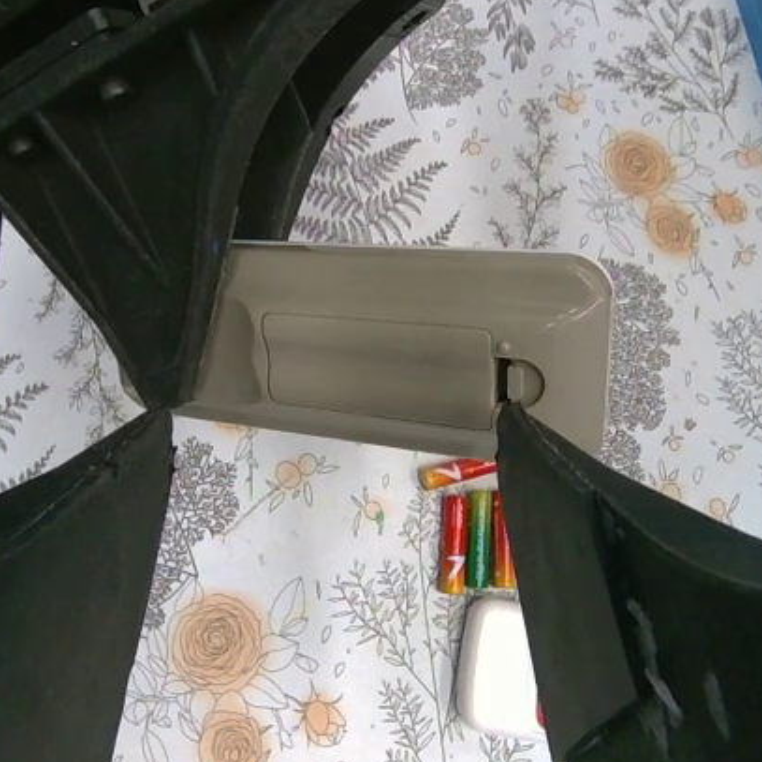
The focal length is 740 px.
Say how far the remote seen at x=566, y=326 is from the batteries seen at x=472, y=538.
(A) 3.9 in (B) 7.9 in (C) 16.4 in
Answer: (B) 7.9 in
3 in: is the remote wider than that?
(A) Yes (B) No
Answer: (B) No
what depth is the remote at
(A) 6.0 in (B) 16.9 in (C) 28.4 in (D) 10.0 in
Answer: (A) 6.0 in
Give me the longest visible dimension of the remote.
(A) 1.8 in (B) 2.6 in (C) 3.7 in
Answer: (C) 3.7 in
